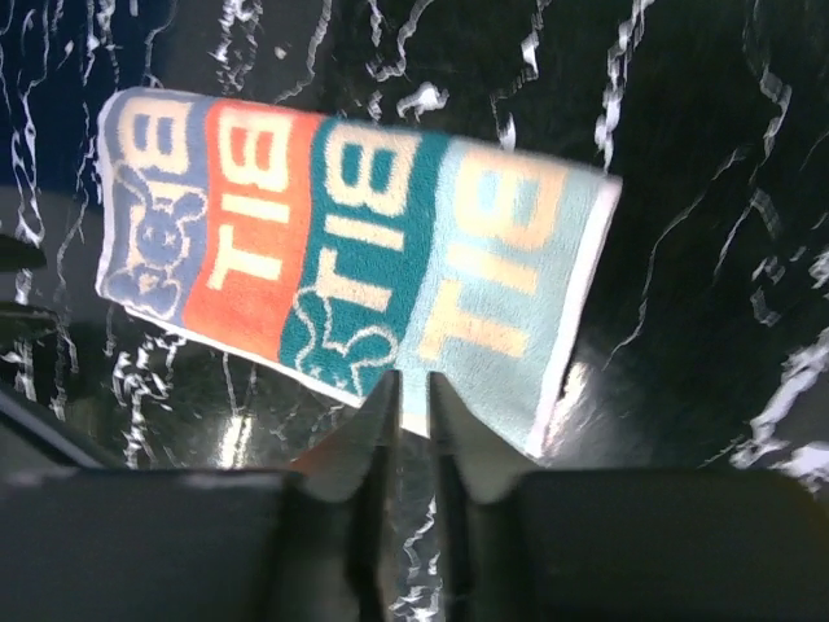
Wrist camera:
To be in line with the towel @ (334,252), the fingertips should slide 1.4 inches to the left.
